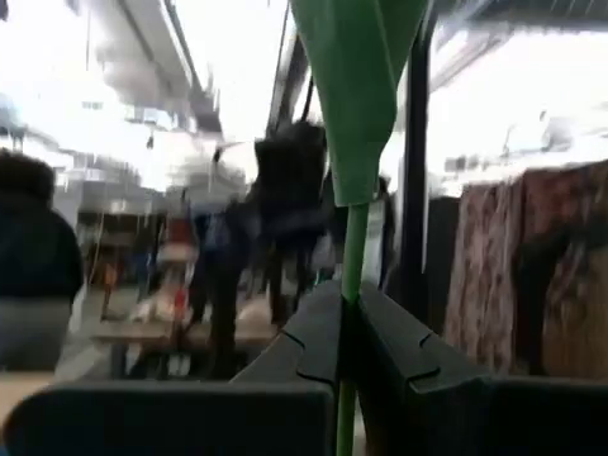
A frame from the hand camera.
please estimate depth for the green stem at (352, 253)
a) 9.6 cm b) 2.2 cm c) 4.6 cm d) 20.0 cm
a
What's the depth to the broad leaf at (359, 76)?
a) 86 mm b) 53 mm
a
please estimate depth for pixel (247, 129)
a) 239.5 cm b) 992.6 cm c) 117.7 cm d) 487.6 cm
d
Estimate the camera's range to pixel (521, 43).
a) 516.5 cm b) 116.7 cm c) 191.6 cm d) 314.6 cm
d
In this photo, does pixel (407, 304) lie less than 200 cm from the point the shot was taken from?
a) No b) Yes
b
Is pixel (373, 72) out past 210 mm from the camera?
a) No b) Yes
a
